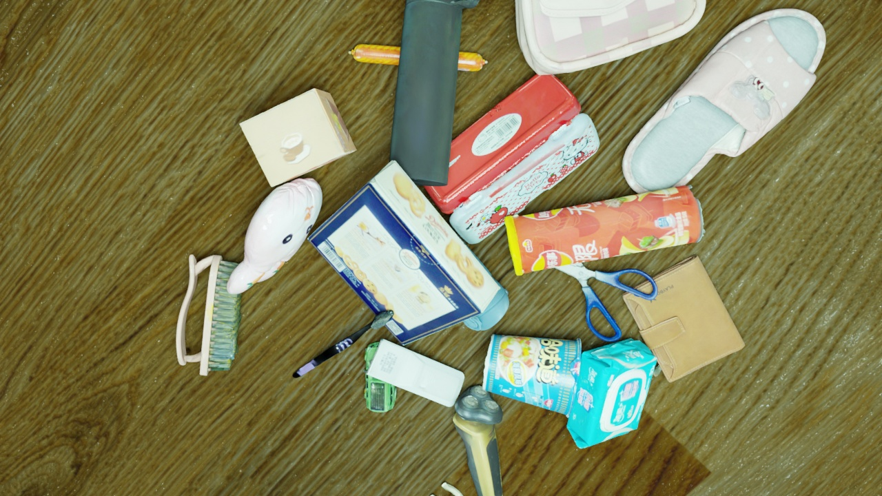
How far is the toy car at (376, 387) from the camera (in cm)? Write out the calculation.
Edges: (378, 342), (379, 412)
Actual size across the line of sight ≈ 9.0 cm
Size in pixels = √((379 − 378)² + (412 − 342)²) = 70 px
Focal length ≈ 630 px
Distance from the camera = focal length × actual size / size in pixels = 630 × 9.0 / 70 = 81.0 cm
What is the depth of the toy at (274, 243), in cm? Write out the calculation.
Edges: (307, 178), (242, 293)
Actual size across the line of sight ≈ 15.6 cm
Size in pixels = √((307 − 242)² + (293 − 178)²) = 132 px
Distance from the camera = focal length × actual size / size in pixels = 630 × 15.6 / 132 = 74.5 cm
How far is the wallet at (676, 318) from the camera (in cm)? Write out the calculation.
Edges: (658, 274), (706, 365)
Actual size across the line of sight ≈ 12.9 cm
Size in pixels = √((706 − 658)² + (365 − 274)²) = 103 px
Distance from the camera = focal length × actual size / size in pixels = 630 × 12.9 / 103 = 78.9 cm
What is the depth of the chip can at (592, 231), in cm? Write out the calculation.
Edges: (508, 246), (702, 211)
Actual size across the line of sight ≈ 23.0 cm
Size in pixels = √((702 − 508)² + (246 − 211)²) = 197 px
Distance from the camera = focal length × actual size / size in pixels = 630 × 23.0 / 197 = 73.6 cm
